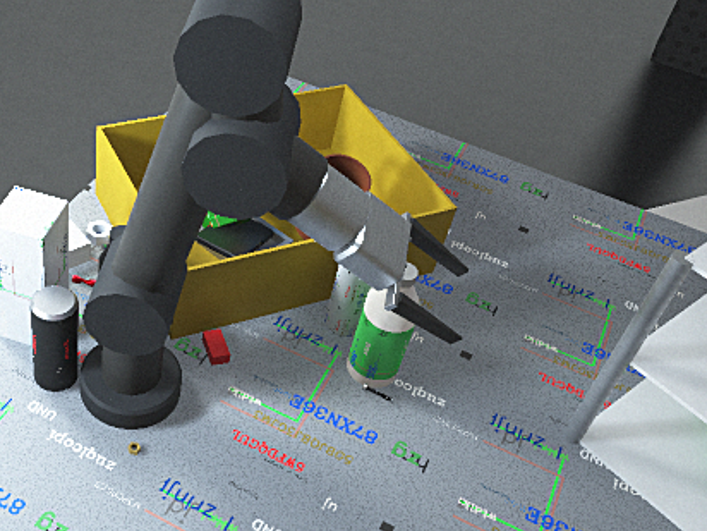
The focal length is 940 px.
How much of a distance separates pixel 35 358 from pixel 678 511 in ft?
2.486

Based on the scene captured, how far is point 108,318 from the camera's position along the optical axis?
94.5cm

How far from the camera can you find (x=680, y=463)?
3.928 feet

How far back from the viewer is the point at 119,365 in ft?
3.334

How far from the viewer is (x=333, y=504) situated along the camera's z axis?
105.0cm

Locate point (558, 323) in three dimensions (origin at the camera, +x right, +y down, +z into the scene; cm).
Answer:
(27.4, 8.0, 133.9)

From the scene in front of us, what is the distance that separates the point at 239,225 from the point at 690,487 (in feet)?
2.094

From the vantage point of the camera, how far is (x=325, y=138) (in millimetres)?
1503

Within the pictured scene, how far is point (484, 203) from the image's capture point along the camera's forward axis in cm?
150.3

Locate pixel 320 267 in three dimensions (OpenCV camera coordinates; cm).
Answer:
(-4.4, 0.2, 122.1)

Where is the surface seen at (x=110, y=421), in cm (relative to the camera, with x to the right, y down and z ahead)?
(-27.7, 17.9, 104.6)

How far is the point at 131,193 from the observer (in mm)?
1185

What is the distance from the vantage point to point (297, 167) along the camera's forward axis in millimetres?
821

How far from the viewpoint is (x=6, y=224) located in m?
0.995
